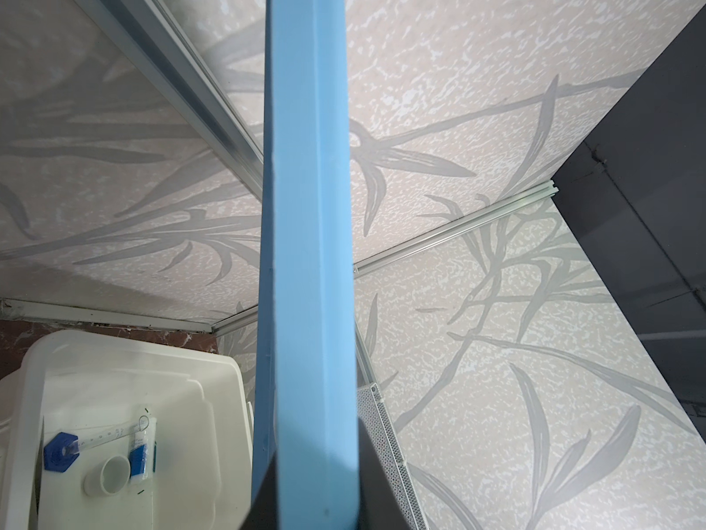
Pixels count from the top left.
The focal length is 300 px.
(1) Estimate how far from the lens the spot at pixel (167, 68) is.
[A] 8.1 inches
[B] 31.9 inches
[C] 4.1 inches
[D] 16.1 inches
Solution: A
(2) Give the depth of the spot at pixel (537, 57) relative to the camera.
[A] 21.6 inches
[B] 14.7 inches
Solution: B
(3) Which would the camera see as farther away: the spot at pixel (513, 502) or the spot at pixel (159, 132)?
[A] the spot at pixel (513, 502)
[B] the spot at pixel (159, 132)
Solution: A
(4) Depth check: is the spot at pixel (450, 163) in front of the spot at pixel (133, 197) from the camera's point of view?
[A] No
[B] Yes
Solution: A
(5) Check whether the distance from the camera to the spot at pixel (371, 278) is below 60 inches.
[A] No
[B] Yes
Solution: B
